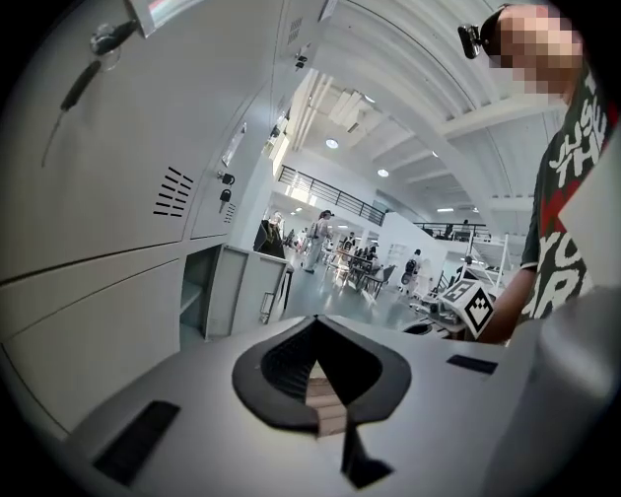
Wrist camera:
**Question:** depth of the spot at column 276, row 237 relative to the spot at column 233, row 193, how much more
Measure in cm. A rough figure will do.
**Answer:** Roughly 97 cm.

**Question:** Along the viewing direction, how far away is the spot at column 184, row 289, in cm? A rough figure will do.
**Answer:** Roughly 43 cm.

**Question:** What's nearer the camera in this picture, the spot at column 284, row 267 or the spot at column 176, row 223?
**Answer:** The spot at column 176, row 223.

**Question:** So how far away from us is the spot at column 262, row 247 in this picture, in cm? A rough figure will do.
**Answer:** Roughly 129 cm.

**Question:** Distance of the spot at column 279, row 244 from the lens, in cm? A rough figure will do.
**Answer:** Roughly 138 cm.

